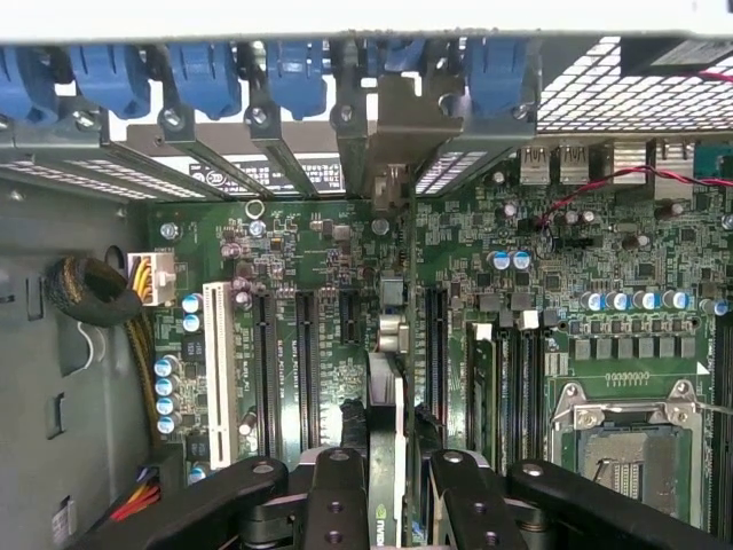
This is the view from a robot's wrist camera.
Input: Tell me the distance from the viewpoint to point (564, 165). Roughly is fine. Tell me briefly.
Output: I'd estimate 8 inches.
Input: Straight-line distance, point (546, 317) to point (226, 248)? Roughly is fine. Tell me briefly.
Output: The distance is about 6 inches.
Input: Point (60, 71) is how far from the camera? Roughly is fine. Tell me briefly.
Output: That's 4 inches.
Input: Assess if point (655, 108) is at a larger distance from the camera than point (546, 317). (Y/N)
Output: N.
Input: Estimate the true distance between point (25, 101) and point (655, 108). Roughly is fine. Tell me briefly.
Output: I'd say 7 inches.
Input: What distance is point (315, 296) from the camera at? Roughly is fine. Tell me briefly.
Output: 8 inches.
Input: How far are point (564, 165) and point (315, 296) from each other? Roughly is fine. Tell me briefly.
Output: Roughly 5 inches.
